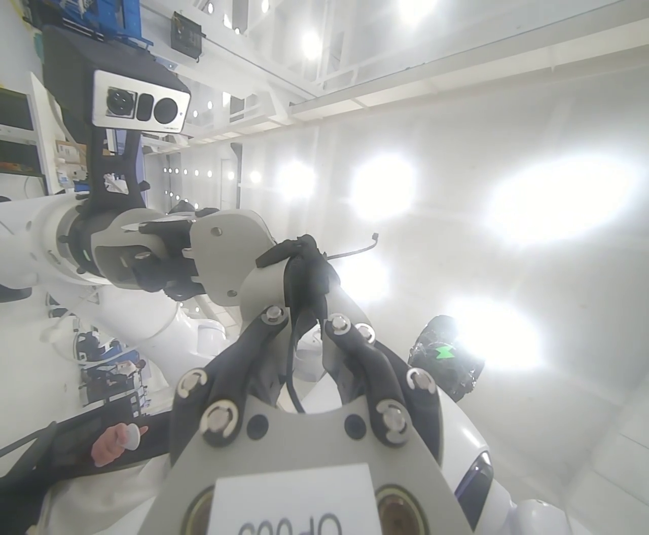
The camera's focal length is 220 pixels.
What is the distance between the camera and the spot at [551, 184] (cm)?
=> roughly 324 centimetres
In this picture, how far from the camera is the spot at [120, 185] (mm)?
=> roughly 181 millimetres
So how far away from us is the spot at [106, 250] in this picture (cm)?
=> roughly 13 centimetres
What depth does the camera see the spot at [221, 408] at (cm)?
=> roughly 6 centimetres
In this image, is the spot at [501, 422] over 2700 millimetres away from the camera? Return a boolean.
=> true
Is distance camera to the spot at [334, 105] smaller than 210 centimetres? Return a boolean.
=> false
